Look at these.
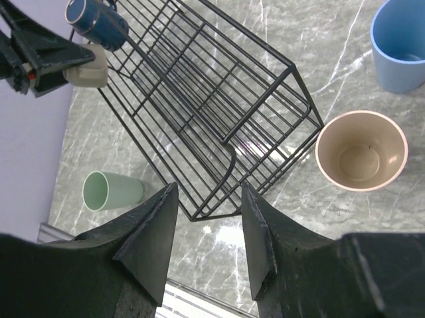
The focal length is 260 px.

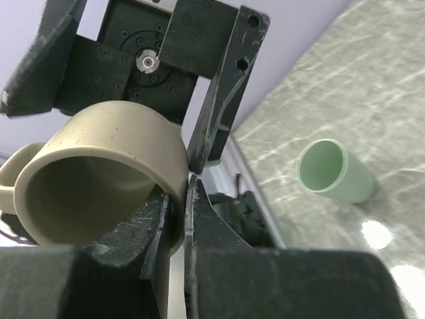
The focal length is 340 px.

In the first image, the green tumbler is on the left.
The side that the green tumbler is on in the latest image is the right.
